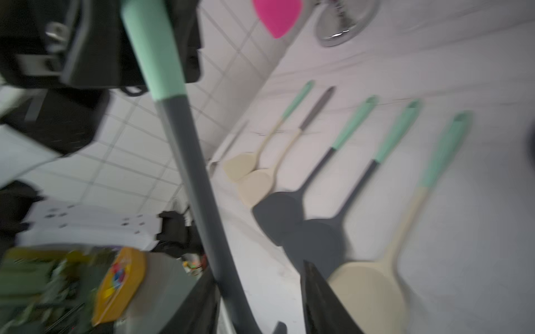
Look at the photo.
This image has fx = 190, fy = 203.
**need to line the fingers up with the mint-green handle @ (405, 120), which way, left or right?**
right

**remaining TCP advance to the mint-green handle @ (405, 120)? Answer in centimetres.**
approx. 24.1 cm

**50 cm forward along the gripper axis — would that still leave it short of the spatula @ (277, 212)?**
no

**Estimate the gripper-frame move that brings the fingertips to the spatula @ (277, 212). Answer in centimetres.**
right 3.3 cm, then down 16.0 cm, then forward 24.0 cm

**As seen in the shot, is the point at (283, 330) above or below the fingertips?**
below

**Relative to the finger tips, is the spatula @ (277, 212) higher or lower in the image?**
higher

